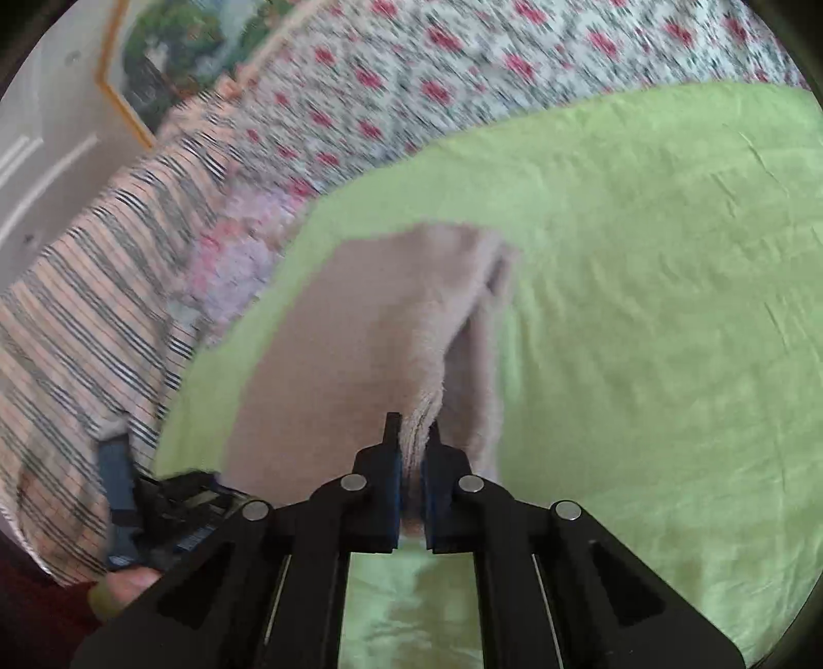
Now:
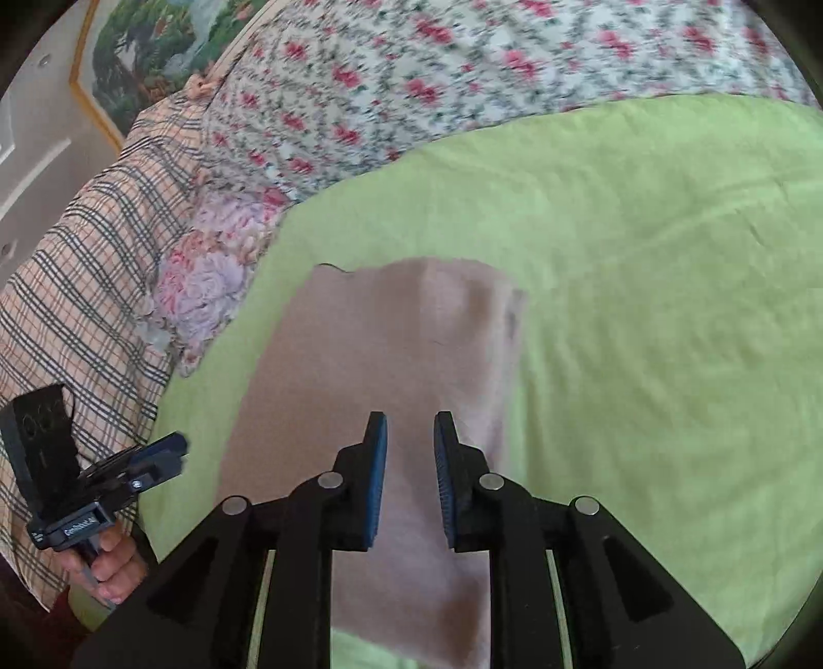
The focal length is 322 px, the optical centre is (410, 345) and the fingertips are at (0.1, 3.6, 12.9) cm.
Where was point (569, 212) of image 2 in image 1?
[562, 188]
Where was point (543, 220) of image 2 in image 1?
[539, 196]
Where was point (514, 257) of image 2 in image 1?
[514, 226]
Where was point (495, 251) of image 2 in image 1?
[497, 223]
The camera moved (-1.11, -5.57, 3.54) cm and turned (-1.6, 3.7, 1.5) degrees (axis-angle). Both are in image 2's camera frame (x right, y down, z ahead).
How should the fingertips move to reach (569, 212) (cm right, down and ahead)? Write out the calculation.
Same point in image 1: (562, 188)
Lens distortion: too large to triangulate
Estimated depth ≈ 26.0 cm
Right of the camera ≈ 15.1 cm
Down from the camera ≈ -12.7 cm
Offset = (right, down, depth) - fingertips = (15.1, -12.7, 26.0) - (0.1, 3.6, 12.9) = (15.0, -16.3, 13.1) cm
Would closing now pinch that exact spot? no
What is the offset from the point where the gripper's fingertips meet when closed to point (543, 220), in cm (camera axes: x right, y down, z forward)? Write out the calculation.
Same point in image 1: (539, 196)
Lens distortion: too large to triangulate
Estimated depth ≈ 27.4 cm
Right of the camera ≈ 12.9 cm
Down from the camera ≈ -12.0 cm
Offset = (right, down, depth) - fingertips = (12.9, -12.0, 27.4) - (0.1, 3.6, 12.9) = (12.8, -15.6, 14.5) cm
Would closing now pinch that exact spot? no
